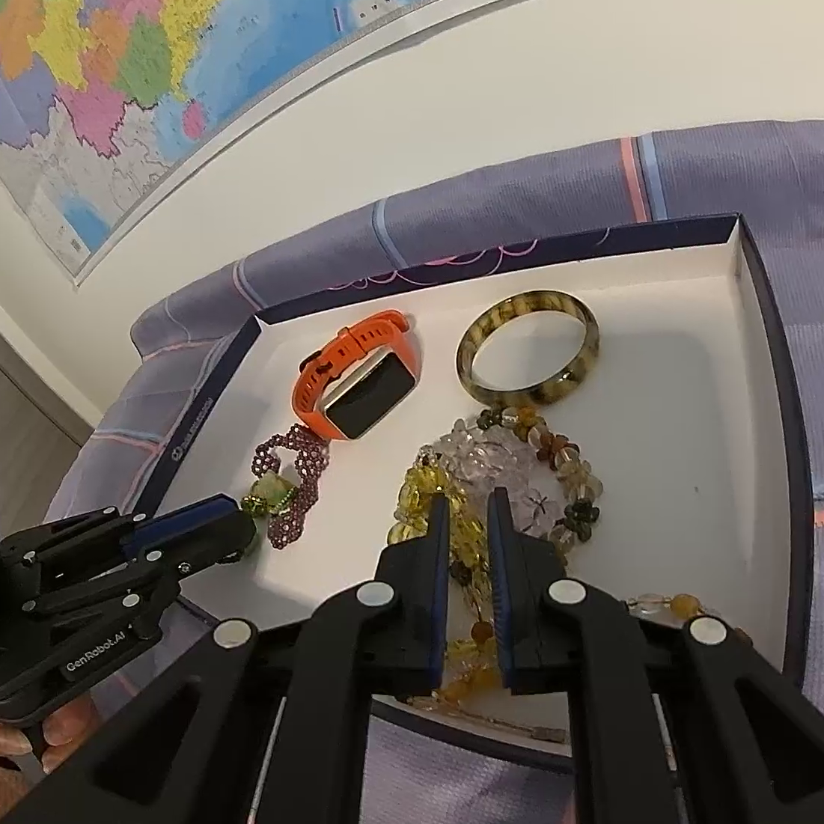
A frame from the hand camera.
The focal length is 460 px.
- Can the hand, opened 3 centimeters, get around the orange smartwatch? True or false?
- false
